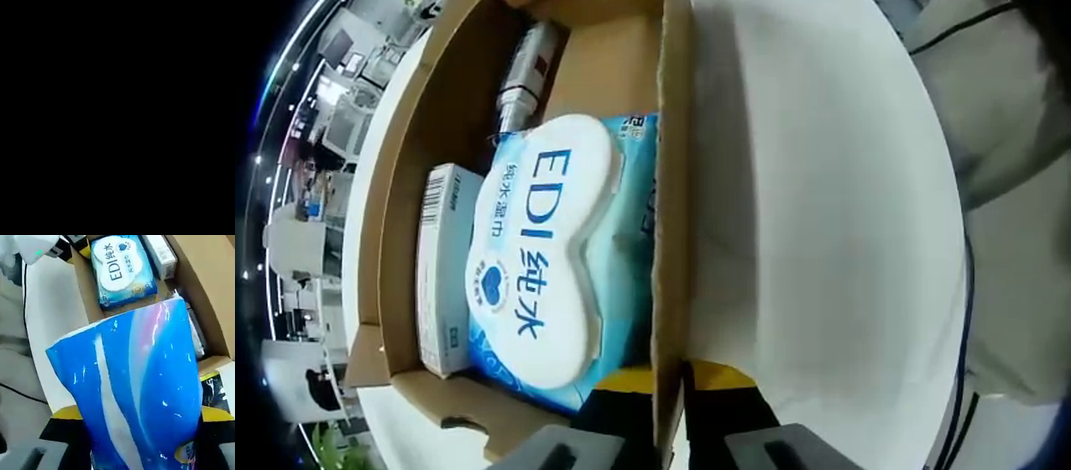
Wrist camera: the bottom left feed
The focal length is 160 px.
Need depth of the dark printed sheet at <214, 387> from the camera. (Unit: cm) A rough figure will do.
24 centimetres
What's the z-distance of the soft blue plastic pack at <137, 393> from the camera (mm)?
73 millimetres
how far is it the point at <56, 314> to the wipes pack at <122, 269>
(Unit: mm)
171 millimetres
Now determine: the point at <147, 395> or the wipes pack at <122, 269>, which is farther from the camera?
the wipes pack at <122, 269>
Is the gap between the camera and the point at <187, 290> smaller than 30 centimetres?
yep
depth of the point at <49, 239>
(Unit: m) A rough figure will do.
0.13 metres
